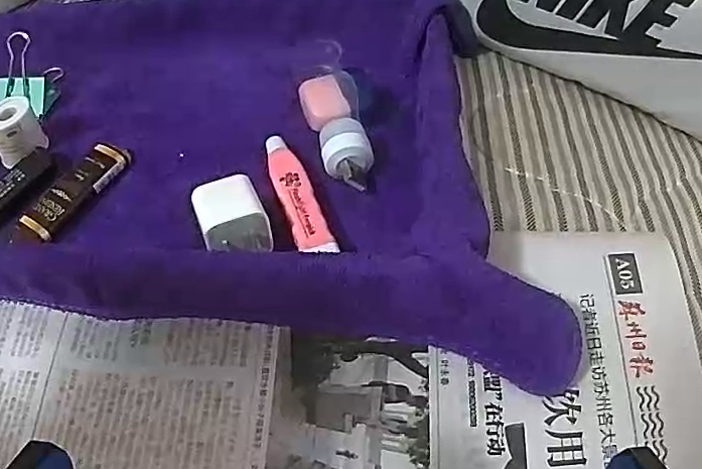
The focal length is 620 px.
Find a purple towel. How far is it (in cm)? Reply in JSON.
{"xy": [205, 57], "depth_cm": 35.8}
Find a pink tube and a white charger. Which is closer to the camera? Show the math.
Pink tube: at (298, 195), depth ≈ 27.4 cm
White charger: at (231, 211), depth ≈ 24.8 cm
Compare the depths: 24.8 < 27.4
Closer: white charger
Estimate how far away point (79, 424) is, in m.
0.229
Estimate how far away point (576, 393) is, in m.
0.227
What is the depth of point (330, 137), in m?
0.282
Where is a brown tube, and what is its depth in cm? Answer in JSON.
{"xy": [73, 195], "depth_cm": 28.2}
